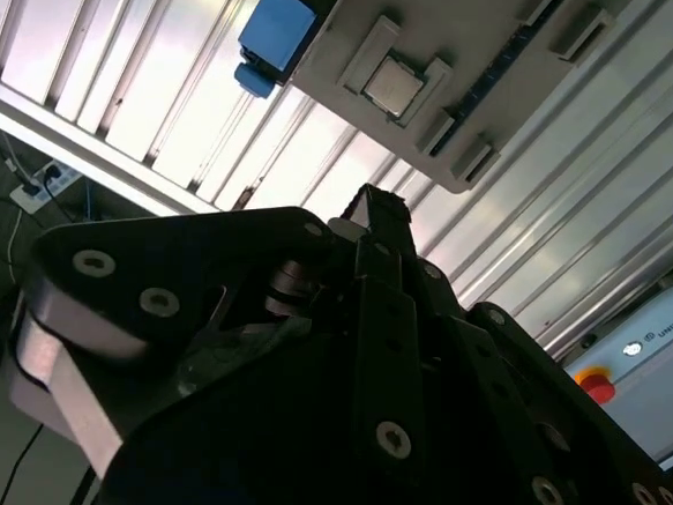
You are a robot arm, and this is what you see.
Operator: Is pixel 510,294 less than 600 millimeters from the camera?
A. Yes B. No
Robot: A.
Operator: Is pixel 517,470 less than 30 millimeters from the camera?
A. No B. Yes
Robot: A.
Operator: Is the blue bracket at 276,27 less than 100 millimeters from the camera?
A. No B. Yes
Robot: A.
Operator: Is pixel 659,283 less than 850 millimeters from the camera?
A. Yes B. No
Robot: A.
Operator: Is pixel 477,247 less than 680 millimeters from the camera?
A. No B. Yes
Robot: B.
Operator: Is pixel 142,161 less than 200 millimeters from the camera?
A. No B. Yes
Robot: A.
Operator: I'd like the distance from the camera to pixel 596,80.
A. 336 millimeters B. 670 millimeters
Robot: A.
